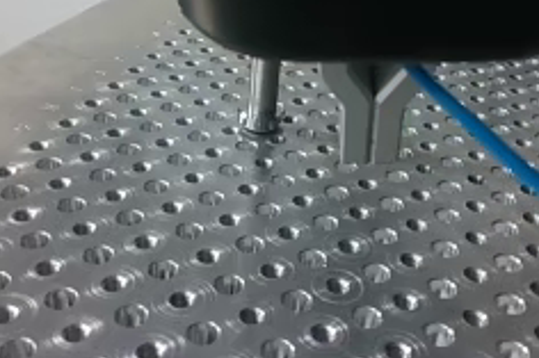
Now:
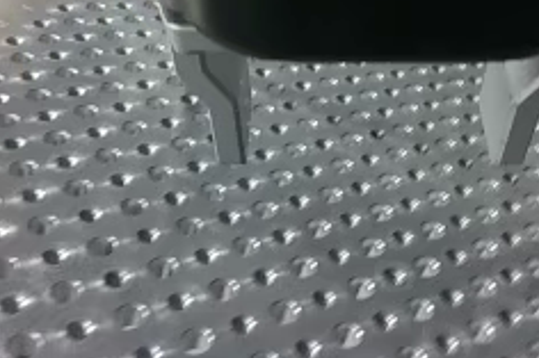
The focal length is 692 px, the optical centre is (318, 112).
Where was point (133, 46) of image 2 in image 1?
[193, 116]
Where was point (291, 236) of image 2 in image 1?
[411, 300]
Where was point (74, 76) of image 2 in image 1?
[137, 151]
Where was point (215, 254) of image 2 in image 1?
[332, 330]
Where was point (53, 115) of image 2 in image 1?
[122, 194]
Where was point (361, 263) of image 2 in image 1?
[502, 324]
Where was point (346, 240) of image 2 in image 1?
[475, 299]
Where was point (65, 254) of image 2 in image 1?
[160, 348]
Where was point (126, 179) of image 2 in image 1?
[213, 254]
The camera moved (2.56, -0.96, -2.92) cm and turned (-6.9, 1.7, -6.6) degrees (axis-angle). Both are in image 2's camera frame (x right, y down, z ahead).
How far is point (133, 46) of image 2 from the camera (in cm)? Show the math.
In image 1: (193, 116)
Lens distortion: small
With the camera's turn undone = (193, 116) rotated by (6.9, -1.7, 6.6) degrees = (176, 16)
Parallax in x = 176 - 133 = 43 px
Pixels from centre = 176 - 318 = -142 px
Depth = (focal length · move right - pixels from centre · move ahead) / parallax = (692 · 2.56 - (-142) · (-2.92)) / 43 = (1771.52 - 414.64) / 43 = 1356.88 / 43 = 31.6 cm
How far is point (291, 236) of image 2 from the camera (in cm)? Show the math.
In image 1: (411, 300)
Lens distortion: small
With the camera's turn undone = (411, 300) rotated by (6.9, -1.7, 6.6) degrees = (371, 221)
Parallax in x = 371 - 291 = 80 px
Pixels from centre = 371 - 318 = 53 px
Depth = (focal length · move right - pixels from centre · move ahead) / parallax = (692 · 2.56 - 53 · (-2.92)) / 80 = (1771.52 - (-154.76)) / 80 = 1926.28 / 80 = 24.1 cm
